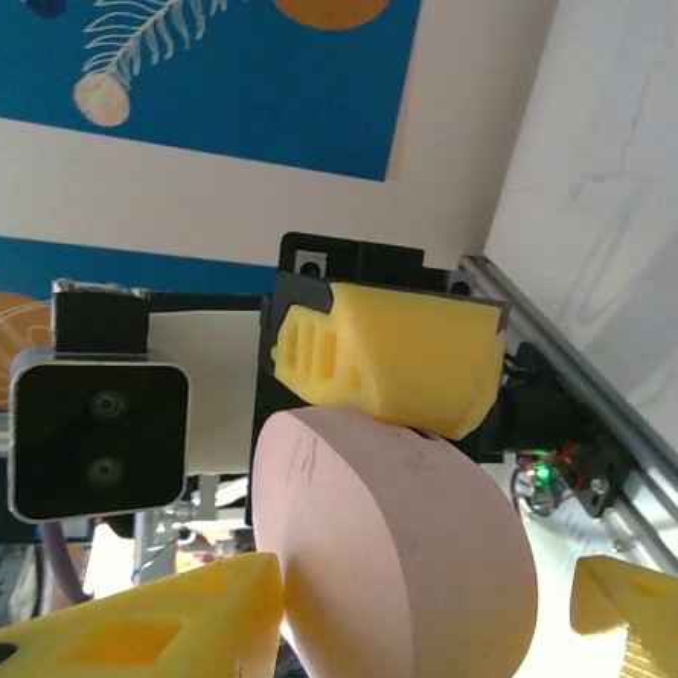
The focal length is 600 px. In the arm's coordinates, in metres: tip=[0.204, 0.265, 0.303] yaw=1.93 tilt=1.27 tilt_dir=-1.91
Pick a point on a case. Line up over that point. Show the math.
Case: at (392, 564)
Spot straight below the gripper: (427, 579)
Offset right in the image ≈ 0.016 m (as if seen from straight overhead; perspective puts the point's pixel left of the landing spot)
Offset up in the image ≈ 0.005 m
Image right, in the arm's axes = (cos(yaw), sin(yaw)) = (cos(1.93), sin(1.93)) = (-0.352, 0.936)
Image up, in the arm's axes = (-sin(yaw), cos(yaw)) = (-0.936, -0.352)
Move = offset right × image right + offset up × image up = 0.016 × (-0.352, 0.936) + 0.005 × (-0.936, -0.352) = (-0.010, 0.013) m
Target = tip + move = (0.204, 0.265) + (-0.010, 0.013) = (0.194, 0.278) m
Length of the move = √((-0.010)² + 0.013²) = 0.016 m
Lined up already (within 0.02 m)? 0.016 < 0.02, so yes
